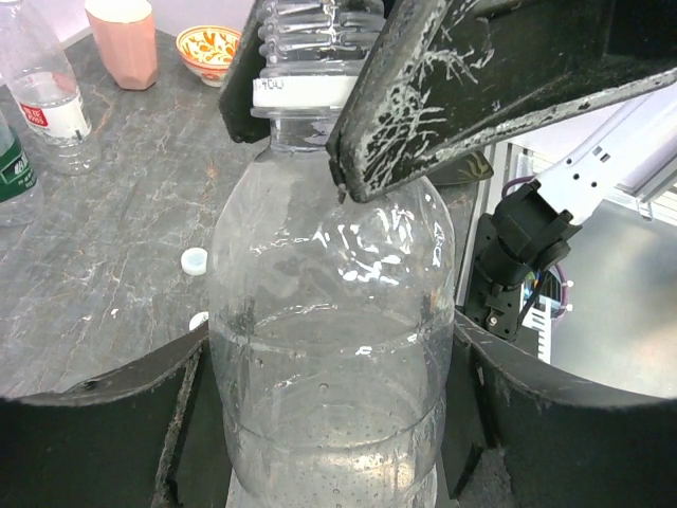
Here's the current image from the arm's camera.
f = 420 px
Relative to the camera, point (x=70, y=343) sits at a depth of 40.8 cm.
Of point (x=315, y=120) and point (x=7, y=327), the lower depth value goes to point (x=315, y=120).
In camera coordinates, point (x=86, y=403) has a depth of 5.9 cm.
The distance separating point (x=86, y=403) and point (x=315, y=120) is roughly 6.1 cm.
